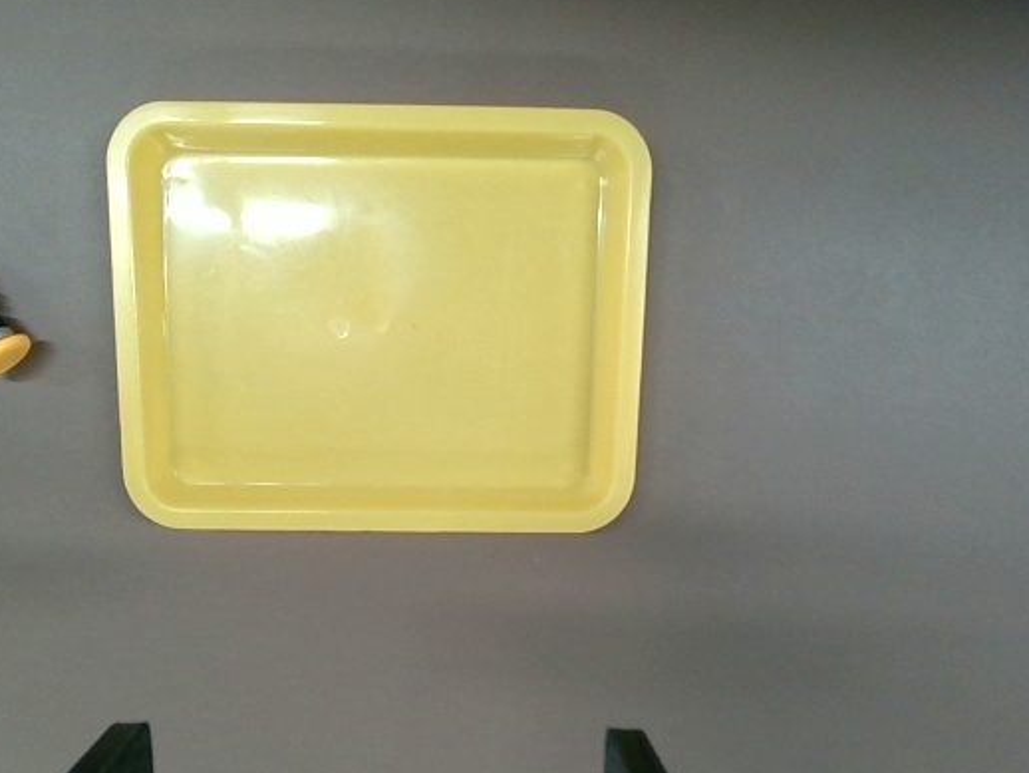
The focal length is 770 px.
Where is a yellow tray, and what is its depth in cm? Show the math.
Position in the image: (384, 316)
Opposite edges: (115, 314), (642, 322)
Size in pixels = sqrt((642 - 115)^2 + (322 - 314)^2) = 527 px
Actual size: about 33.6 cm
Distance = focal length * actual size / size in pixels = 770 * 33.6 / 527 = 49.1 cm
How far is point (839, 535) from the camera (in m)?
0.539
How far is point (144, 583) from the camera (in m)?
0.539
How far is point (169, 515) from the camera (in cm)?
51.0
